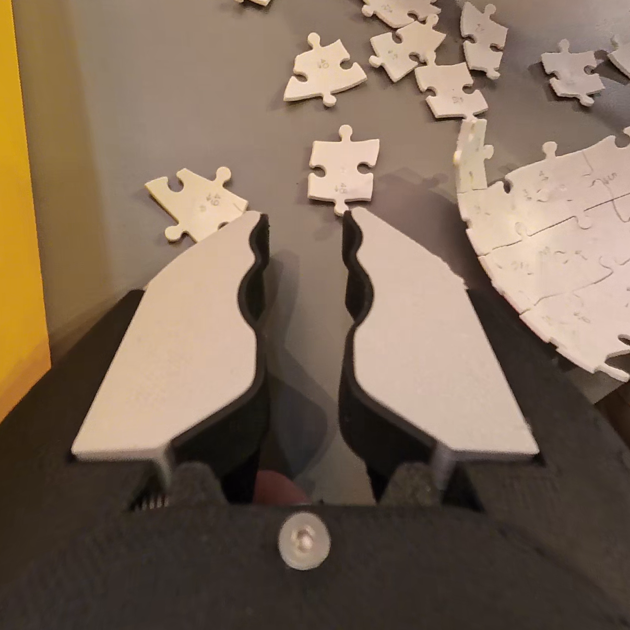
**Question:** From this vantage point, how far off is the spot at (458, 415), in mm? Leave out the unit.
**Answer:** 71

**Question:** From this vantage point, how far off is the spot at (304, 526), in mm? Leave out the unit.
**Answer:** 56

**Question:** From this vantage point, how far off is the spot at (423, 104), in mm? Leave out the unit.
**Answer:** 179

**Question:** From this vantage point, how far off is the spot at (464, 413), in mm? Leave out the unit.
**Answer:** 71

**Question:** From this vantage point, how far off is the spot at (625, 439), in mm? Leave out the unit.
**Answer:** 291

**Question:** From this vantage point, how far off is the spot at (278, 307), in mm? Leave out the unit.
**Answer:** 153

